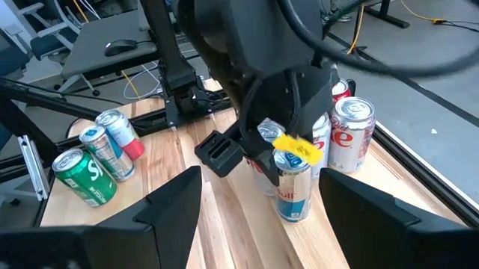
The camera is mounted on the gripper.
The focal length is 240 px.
Q: Project the fingertip-to-silver Diet Coke can at (322, 127) vector onto the approach axis: how long is it?
A: 23.4 centimetres from the fingertips.
Q: left/right distance from the fingertips to the silver Diet Coke can at (322, 127)
A: Maybe 10.1 centimetres to the right.
